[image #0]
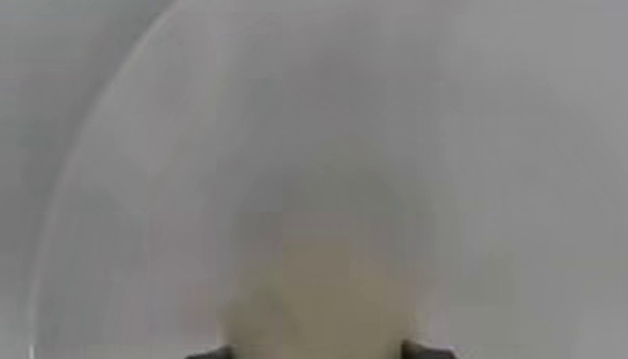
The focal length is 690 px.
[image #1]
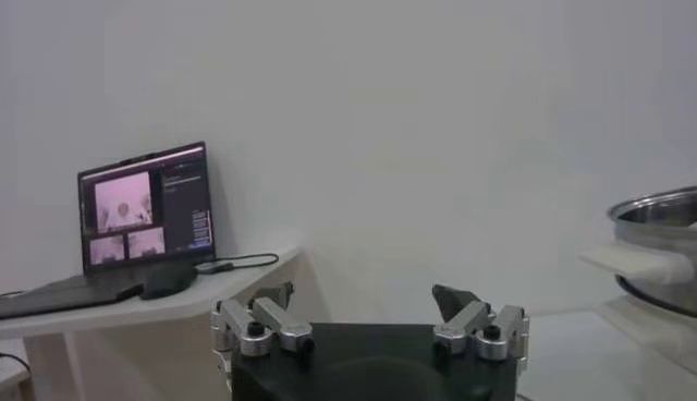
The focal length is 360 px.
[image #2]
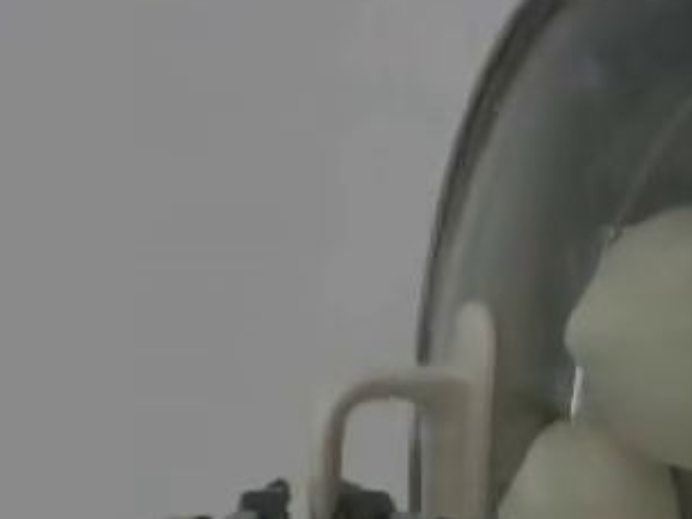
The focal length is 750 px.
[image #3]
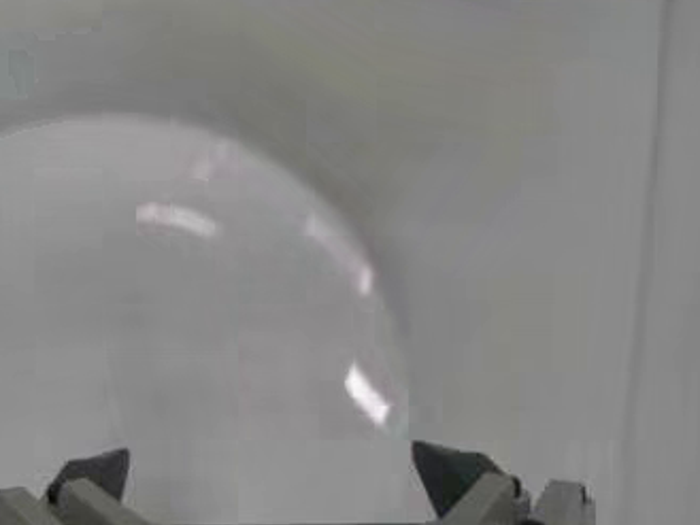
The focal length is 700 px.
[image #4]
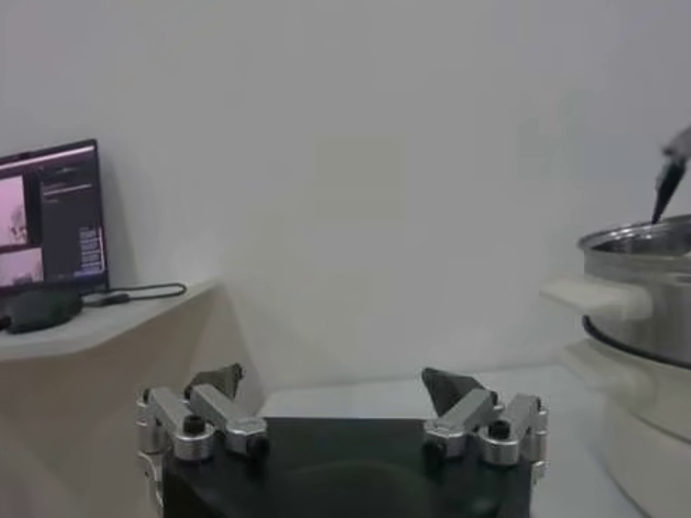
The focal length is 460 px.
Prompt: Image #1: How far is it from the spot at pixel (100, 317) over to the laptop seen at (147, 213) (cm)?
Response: 38.2

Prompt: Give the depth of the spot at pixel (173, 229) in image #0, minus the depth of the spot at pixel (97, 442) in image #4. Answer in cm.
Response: -58.9

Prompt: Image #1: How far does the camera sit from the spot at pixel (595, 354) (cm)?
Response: 50.0

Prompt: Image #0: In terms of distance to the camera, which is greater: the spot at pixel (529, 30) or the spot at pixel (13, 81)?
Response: spot at pixel (529, 30)

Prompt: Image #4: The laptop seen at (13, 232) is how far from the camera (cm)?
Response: 77.8

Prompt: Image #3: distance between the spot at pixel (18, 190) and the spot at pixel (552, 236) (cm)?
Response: 34.0

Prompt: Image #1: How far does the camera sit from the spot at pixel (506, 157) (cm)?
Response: 65.1

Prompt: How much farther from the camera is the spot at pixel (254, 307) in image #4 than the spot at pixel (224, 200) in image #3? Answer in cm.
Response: 40.3

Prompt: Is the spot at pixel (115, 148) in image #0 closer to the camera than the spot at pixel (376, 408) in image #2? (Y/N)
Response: Y

